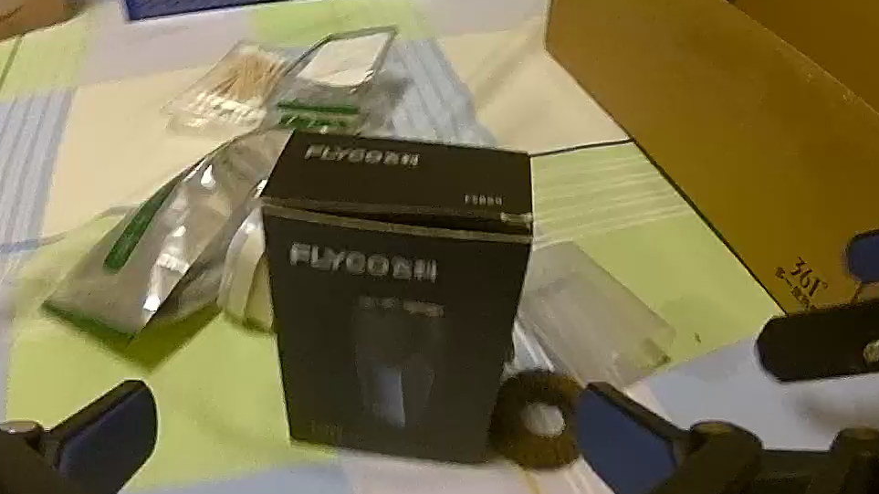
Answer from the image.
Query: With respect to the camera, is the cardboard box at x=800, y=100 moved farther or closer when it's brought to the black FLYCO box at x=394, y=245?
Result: closer
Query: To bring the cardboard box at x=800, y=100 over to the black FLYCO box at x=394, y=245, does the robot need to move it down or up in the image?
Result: down
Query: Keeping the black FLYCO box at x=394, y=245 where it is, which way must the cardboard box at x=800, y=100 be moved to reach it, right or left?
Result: left
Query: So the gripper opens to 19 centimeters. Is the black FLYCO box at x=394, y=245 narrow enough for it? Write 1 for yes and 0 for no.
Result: 1
